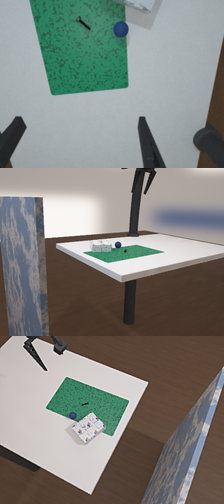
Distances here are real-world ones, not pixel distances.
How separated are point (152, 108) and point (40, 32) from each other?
37.1 centimetres

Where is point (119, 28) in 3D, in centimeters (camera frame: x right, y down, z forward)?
(1.6, -12.6, 35.6)

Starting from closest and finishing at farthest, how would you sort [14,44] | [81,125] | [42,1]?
[42,1] → [14,44] → [81,125]

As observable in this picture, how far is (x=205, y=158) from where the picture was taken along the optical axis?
157.1 cm

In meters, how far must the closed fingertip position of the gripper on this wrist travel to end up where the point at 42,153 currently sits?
0.461

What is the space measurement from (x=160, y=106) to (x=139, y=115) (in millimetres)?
69

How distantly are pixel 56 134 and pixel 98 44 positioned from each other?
30.0 cm

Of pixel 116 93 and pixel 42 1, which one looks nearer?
pixel 42 1

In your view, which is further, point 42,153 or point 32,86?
point 42,153

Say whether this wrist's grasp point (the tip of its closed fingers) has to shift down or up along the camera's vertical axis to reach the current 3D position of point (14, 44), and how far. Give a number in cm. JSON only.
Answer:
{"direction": "up", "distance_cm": 12.8}

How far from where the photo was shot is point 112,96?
45.2 cm

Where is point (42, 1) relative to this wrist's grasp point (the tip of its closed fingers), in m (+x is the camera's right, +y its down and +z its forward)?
(-0.132, -0.220, 0.226)

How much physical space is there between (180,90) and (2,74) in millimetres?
490

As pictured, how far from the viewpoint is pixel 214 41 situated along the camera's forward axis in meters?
0.420

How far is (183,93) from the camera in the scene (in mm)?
466

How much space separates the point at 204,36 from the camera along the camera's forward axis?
41.3 centimetres

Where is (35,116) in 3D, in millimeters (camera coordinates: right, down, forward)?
(-222, 95, 455)

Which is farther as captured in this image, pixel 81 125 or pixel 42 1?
pixel 81 125

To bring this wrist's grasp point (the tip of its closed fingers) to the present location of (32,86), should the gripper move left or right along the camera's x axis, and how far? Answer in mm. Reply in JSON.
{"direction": "left", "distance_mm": 189}

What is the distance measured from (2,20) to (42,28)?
8.9 cm

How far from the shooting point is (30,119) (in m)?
0.458

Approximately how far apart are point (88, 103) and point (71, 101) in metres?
0.047

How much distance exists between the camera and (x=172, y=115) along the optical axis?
0.490 meters

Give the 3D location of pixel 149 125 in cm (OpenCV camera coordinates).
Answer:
(11.7, 13.1, 49.6)

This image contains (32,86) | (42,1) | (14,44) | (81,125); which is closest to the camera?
(42,1)

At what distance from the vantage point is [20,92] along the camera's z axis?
1.399ft

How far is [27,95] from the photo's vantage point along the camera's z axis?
1.415 ft
